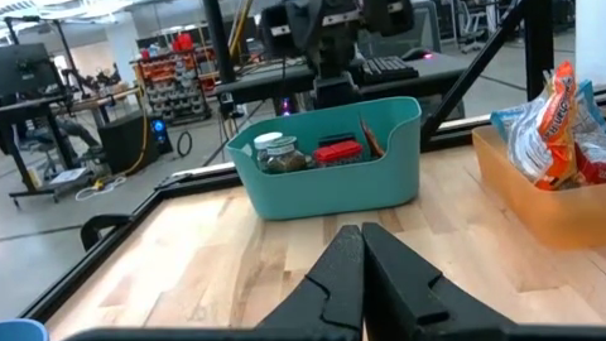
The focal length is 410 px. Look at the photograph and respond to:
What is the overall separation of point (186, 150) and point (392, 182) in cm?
486.9

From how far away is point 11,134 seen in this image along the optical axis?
170.85 inches

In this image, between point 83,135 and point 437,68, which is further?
point 83,135

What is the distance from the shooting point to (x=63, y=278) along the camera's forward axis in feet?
1.729

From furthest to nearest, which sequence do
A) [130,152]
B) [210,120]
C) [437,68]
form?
[210,120] → [130,152] → [437,68]

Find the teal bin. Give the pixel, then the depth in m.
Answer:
[330, 178], 0.539 m

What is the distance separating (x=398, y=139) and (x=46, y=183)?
513.4 cm

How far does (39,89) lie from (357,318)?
5.232 metres

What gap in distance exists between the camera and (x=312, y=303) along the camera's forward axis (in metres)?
0.065

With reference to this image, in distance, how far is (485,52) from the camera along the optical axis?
2.311 feet

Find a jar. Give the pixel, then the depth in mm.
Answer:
[280, 155], 574 mm

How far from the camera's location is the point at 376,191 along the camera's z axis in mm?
537

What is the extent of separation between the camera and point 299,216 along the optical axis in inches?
22.68

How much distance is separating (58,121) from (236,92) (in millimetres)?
4361

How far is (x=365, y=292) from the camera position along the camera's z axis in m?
0.085

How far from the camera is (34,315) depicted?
0.461 m

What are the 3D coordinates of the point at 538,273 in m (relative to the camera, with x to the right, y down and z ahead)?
(0.213, 0.093, 0.358)

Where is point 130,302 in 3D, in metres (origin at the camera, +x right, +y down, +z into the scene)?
(-0.195, 0.150, 0.471)

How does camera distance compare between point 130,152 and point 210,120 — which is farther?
point 210,120
